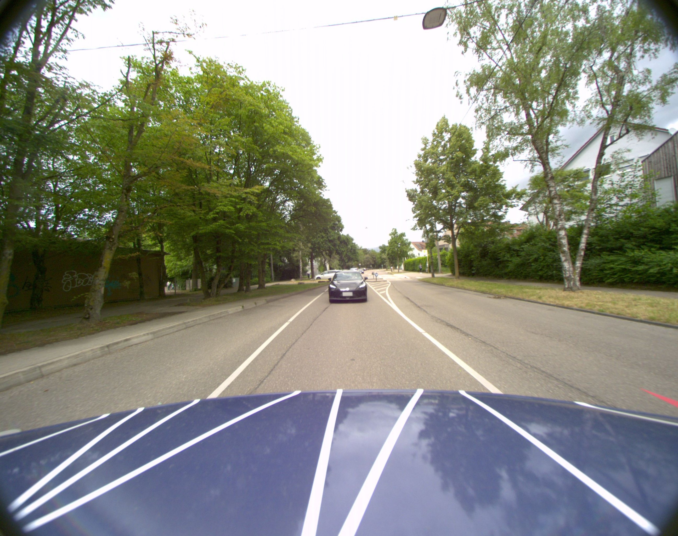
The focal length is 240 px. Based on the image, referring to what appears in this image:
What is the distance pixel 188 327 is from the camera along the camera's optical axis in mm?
6819

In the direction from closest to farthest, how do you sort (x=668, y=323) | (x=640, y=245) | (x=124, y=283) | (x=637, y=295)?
(x=668, y=323) < (x=637, y=295) < (x=640, y=245) < (x=124, y=283)

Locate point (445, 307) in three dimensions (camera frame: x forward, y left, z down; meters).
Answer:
(9.28, -4.09, 1.45)

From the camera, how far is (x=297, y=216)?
22685 mm

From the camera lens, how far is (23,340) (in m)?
6.23

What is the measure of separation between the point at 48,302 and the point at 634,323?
24.5 m

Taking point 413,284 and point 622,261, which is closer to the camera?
point 622,261

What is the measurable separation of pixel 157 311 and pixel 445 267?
3225 centimetres

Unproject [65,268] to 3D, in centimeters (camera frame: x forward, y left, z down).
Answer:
(1386, 1602, -14)

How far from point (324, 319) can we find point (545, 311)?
7489mm

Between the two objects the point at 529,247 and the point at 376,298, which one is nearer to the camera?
the point at 376,298

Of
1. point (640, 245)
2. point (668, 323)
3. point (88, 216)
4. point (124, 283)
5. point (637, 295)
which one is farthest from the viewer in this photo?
point (124, 283)

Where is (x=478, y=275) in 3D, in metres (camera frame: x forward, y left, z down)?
(22.90, -13.28, 0.47)

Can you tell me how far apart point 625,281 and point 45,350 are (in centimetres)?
1972

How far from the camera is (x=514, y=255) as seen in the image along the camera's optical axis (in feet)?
56.3

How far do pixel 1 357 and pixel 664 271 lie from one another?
64.7 feet

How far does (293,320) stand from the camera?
26.2 feet

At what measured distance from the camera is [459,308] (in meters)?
9.02

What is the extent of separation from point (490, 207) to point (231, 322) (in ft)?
64.0

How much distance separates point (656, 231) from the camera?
31.6 feet

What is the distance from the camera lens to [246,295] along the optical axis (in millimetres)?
16835

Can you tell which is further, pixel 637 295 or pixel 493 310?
pixel 637 295

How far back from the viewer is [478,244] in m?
22.5
